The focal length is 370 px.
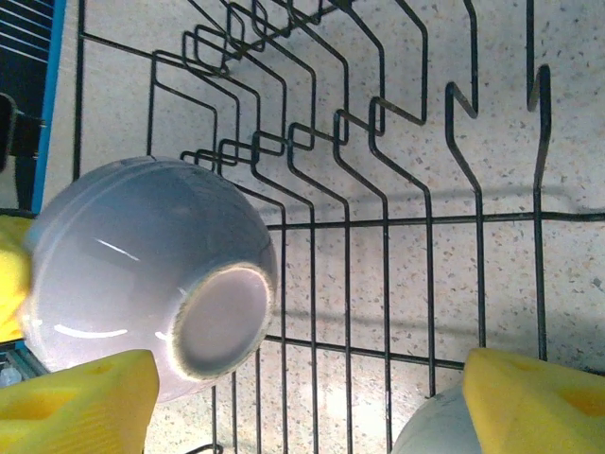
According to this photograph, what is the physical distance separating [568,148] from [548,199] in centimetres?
2.7

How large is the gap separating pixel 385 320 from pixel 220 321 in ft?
0.404

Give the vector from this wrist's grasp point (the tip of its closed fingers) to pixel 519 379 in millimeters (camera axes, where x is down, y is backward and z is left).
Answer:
(-6, 21, -41)

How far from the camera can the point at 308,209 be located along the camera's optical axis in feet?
0.919

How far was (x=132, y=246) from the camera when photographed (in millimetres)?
127

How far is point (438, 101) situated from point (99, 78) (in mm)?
470

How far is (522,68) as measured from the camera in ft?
0.655

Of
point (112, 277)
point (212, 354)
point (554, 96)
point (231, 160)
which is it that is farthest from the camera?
point (231, 160)

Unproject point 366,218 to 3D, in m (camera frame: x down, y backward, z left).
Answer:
(-0.009, -0.251, -0.042)

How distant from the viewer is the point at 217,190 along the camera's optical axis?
0.152 metres

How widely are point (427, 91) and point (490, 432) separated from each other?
20.2 cm

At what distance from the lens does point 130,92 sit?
447 millimetres

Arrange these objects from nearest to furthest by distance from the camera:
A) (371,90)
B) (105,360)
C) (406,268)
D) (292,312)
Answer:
(105,360) → (406,268) → (371,90) → (292,312)

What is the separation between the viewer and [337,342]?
260mm

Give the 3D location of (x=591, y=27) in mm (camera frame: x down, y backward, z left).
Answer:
(-101, -183, -143)

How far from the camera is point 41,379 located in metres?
0.073

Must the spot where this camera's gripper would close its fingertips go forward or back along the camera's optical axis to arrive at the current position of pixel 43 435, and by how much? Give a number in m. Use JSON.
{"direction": "back", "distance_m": 0.037}

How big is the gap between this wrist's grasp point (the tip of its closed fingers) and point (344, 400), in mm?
182

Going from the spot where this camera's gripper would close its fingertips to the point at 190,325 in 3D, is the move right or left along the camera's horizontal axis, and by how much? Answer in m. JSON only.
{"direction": "left", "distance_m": 0.042}

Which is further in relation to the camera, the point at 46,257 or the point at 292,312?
the point at 292,312

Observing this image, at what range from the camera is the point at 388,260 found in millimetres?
234

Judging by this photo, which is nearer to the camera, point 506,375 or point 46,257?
point 506,375

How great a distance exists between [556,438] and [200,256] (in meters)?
0.110

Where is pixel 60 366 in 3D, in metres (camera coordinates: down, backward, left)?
(0.048, -0.130, 0.087)

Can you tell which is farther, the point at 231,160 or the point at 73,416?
the point at 231,160

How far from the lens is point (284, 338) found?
0.282m

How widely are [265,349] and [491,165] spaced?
211mm
